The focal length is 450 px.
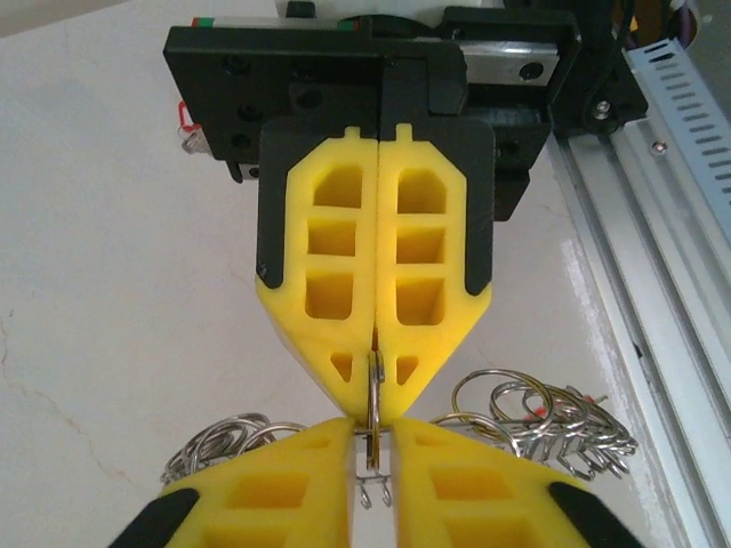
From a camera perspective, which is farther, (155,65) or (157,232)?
(155,65)

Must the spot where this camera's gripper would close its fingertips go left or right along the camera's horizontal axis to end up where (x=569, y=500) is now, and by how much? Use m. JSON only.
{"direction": "right", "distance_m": 0.026}

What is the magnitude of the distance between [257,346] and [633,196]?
0.293 m

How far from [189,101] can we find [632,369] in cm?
28.3

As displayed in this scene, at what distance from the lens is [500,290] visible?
0.310 meters

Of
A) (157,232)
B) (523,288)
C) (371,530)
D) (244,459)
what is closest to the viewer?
(244,459)

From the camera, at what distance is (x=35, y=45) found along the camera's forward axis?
55.6 centimetres

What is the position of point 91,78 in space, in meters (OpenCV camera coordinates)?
(-0.312, -0.222, 0.506)

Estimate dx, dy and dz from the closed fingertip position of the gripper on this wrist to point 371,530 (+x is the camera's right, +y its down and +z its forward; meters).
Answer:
(0.002, 0.119, 0.174)

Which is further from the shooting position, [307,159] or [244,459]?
[307,159]

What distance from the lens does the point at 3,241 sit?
431 mm

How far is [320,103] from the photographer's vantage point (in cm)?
10.7

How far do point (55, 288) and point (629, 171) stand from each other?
482 mm

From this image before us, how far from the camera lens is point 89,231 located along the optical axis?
41.4 centimetres

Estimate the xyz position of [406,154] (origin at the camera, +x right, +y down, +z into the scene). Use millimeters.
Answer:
(9, -26, 98)

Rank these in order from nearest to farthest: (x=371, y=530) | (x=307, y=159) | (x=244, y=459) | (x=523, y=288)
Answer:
(x=244, y=459) < (x=307, y=159) < (x=371, y=530) < (x=523, y=288)

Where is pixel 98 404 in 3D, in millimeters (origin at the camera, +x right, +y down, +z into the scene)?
(-205, 101, 341)

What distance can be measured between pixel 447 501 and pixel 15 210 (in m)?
0.537

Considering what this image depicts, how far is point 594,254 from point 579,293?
32 mm

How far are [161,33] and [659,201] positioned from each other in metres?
0.534

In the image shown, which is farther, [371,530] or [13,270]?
[13,270]

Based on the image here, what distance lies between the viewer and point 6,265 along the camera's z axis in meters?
0.418

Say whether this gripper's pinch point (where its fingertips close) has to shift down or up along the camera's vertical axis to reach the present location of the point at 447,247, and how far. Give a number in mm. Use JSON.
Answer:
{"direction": "up", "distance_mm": 40}

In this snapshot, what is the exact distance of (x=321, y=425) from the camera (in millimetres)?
86

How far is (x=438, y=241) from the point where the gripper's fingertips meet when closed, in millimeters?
45

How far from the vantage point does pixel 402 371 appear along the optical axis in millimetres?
96

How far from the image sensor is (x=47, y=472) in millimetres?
327
